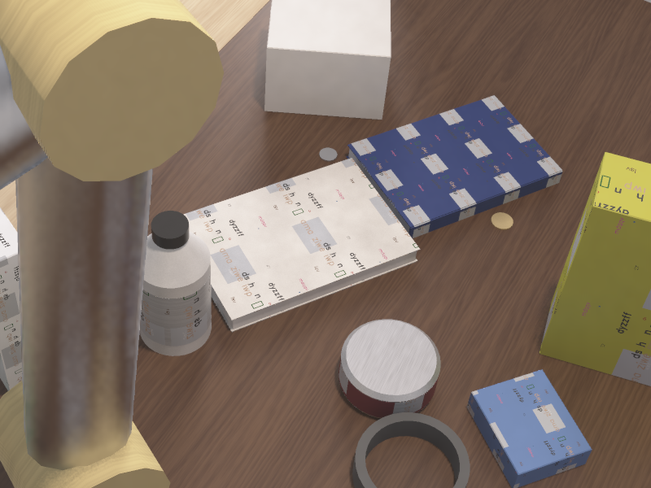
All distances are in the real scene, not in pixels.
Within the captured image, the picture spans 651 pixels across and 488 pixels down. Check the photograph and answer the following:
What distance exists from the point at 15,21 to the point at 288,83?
26.71 inches

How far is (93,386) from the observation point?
670 millimetres

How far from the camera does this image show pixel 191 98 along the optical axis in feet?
1.725

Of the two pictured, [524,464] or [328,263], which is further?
[328,263]

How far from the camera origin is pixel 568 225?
1.117 meters

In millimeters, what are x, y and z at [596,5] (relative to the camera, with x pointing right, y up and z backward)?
(323, 285, -1354)

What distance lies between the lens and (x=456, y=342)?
3.328ft

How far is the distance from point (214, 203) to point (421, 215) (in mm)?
202

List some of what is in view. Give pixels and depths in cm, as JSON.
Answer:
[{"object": "book", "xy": [299, 242], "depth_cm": 105.5}, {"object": "bottle", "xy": [176, 288], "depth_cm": 91.3}]

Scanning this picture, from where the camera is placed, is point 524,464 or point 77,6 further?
point 524,464

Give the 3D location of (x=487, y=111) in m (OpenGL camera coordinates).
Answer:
(0.170, 0.140, -1.192)

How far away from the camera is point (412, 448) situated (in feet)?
3.086

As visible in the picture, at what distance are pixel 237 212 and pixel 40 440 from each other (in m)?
0.401

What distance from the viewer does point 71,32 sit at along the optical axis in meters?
0.476

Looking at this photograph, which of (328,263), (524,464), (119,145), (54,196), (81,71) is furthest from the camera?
(328,263)

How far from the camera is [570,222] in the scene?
3.674 feet

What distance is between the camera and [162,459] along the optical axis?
3.011 feet

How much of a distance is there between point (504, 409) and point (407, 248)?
192mm
